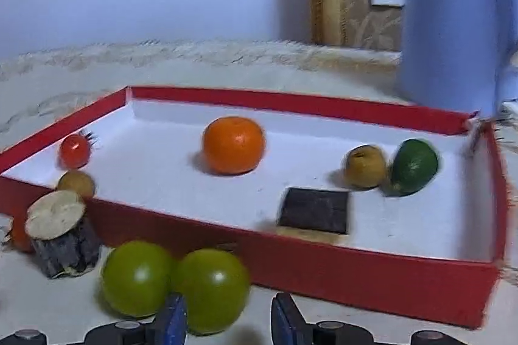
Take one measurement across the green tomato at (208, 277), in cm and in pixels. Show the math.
Physical size ≈ 3.4 cm
Edges: (198, 250), (228, 326)
Size in pixels = √((228 - 198)² + (326 - 250)²) = 82 px
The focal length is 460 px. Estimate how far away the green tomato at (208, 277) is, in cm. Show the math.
Depth = focal length × physical size / size in pixels = 460 × 3.4 / 82 = 19.1 cm
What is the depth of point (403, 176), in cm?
26.8
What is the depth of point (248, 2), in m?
1.010
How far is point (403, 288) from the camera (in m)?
0.176
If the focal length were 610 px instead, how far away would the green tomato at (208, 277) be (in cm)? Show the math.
Depth = focal length × physical size / size in pixels = 610 × 3.4 / 82 = 25.3 cm
